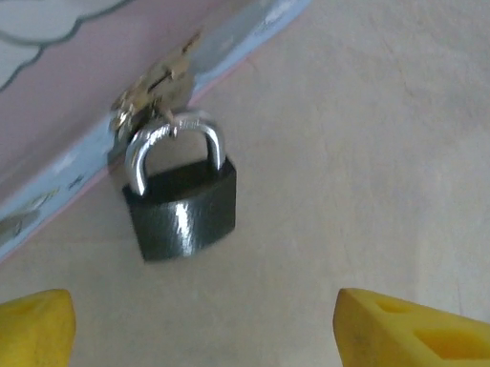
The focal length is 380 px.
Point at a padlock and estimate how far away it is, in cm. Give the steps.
Location: (181, 208)
Opposite edges: (126, 201), (235, 170)
Span in pixels = √((235 - 126)² + (201 - 170)²) = 113 px
Actual span ≈ 3.1 cm
Depth = focal length · actual span / span in pixels = 380 · 3.1 / 113 = 10.4 cm
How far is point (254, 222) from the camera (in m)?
0.130
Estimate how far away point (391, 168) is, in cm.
13.9
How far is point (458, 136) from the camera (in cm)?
14.4
